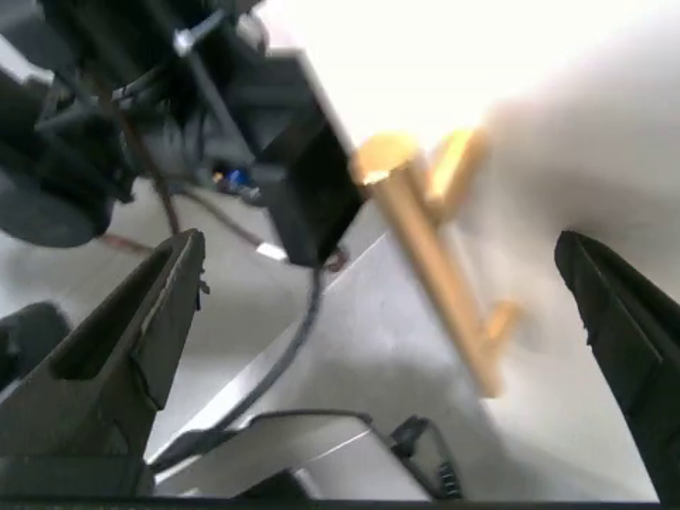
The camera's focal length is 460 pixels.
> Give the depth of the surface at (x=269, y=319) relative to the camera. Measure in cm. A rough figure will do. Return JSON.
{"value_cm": 86}
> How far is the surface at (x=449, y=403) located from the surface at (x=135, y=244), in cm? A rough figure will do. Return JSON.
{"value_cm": 52}
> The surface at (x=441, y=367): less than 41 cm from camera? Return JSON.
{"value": false}
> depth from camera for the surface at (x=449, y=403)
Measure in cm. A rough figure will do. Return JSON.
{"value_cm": 72}
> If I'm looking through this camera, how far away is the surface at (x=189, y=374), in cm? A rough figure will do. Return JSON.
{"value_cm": 89}
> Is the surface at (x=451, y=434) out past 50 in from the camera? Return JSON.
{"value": false}
